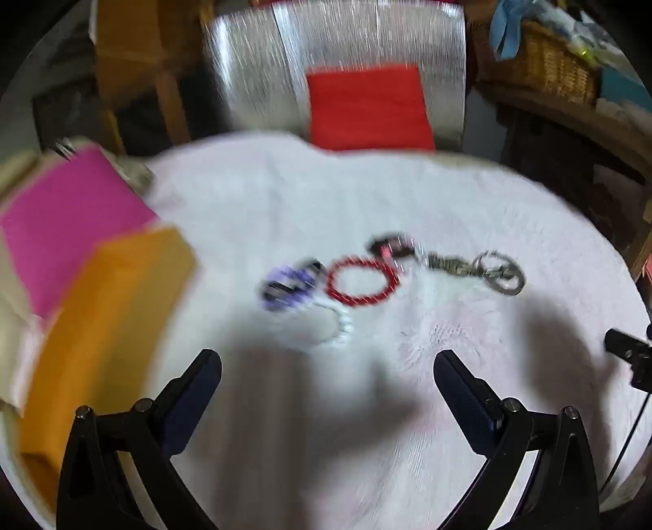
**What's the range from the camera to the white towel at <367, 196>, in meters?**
Depth: 0.370 m.

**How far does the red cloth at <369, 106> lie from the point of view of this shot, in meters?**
0.652 m from the camera.

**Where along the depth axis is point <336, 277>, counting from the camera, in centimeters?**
Maybe 24.5 cm.

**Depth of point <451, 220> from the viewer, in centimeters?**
It's roughly 30.0 cm from the lens.

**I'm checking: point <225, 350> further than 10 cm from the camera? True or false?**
true

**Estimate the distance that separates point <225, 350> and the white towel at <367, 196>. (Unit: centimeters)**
I get 29.7 cm.

